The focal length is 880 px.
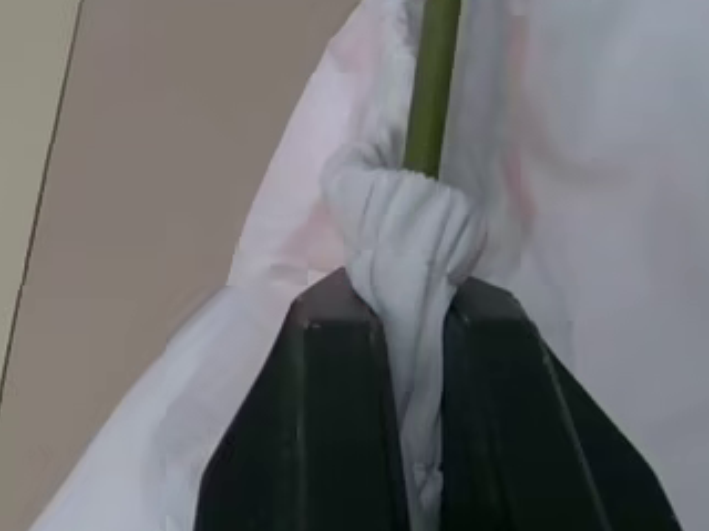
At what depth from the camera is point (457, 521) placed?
0.073 metres

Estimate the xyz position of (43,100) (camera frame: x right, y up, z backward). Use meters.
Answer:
(-0.140, 0.074, -0.383)

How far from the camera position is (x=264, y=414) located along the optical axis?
0.071 m

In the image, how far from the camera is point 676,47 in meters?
0.266

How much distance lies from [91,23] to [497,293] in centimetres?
35.3

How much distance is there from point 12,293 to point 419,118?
270 mm

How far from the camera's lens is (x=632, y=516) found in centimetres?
6.6

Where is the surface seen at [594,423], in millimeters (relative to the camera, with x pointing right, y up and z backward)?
(19, -13, -71)

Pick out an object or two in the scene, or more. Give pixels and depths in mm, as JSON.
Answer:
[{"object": "waistband", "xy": [402, 224], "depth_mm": 84}]

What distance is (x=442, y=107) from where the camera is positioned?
0.100m

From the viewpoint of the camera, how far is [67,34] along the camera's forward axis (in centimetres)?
40.2

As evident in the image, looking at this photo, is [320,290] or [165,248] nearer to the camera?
[320,290]

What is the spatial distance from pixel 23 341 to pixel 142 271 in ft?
0.172

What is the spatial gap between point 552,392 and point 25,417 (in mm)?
265

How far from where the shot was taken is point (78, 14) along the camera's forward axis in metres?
0.404

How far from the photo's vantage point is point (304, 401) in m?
0.070
